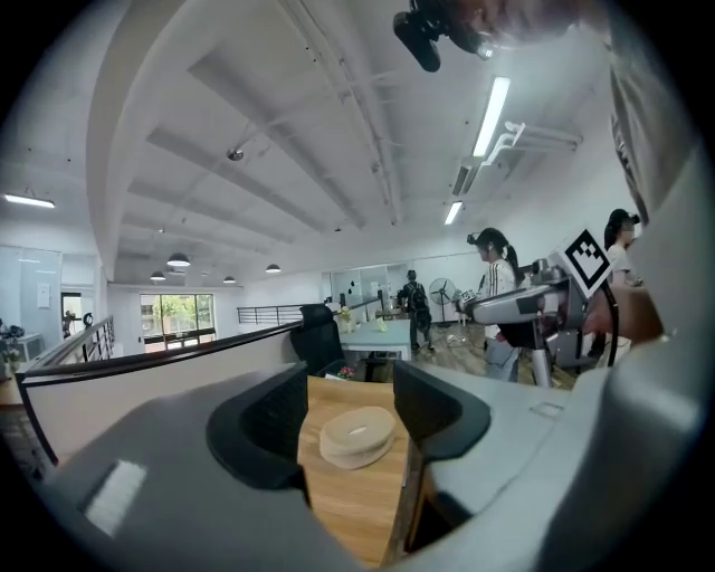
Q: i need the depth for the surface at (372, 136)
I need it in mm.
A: around 1957 mm
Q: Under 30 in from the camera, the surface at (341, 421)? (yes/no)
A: yes
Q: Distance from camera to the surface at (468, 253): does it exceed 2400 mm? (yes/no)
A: yes
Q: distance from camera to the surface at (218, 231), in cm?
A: around 462.5 cm
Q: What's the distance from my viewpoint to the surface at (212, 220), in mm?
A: around 3922 mm
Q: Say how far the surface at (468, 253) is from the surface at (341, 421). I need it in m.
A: around 5.988 m
